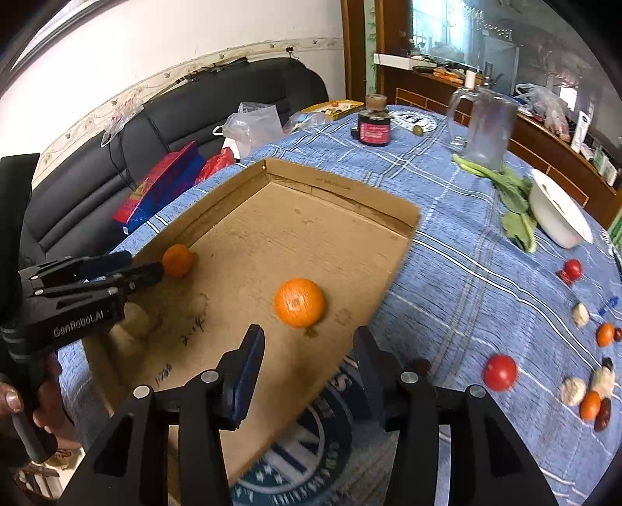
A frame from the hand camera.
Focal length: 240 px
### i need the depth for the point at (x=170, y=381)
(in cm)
15.6 cm

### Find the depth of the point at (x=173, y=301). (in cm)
20.1 cm

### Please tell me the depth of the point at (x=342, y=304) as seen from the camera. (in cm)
19.1 cm

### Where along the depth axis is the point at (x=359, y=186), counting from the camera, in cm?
22.7 cm

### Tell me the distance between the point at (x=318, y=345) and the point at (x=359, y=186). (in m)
0.157 m

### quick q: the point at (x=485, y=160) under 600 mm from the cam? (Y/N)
Y

